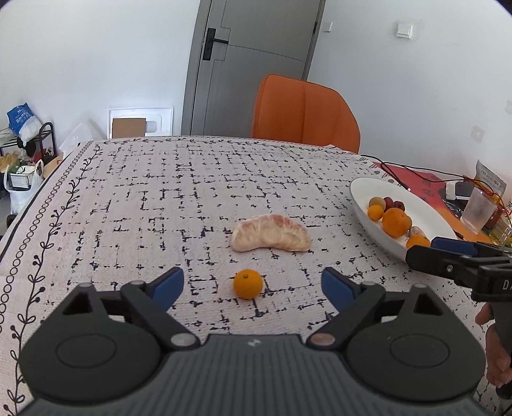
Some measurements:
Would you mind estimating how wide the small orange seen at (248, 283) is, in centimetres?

about 2.4 centimetres

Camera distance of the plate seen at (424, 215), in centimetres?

about 34.2 centimetres

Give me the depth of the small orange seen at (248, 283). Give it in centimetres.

about 18.1 centimetres

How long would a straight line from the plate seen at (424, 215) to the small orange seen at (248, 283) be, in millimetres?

about 349 millimetres

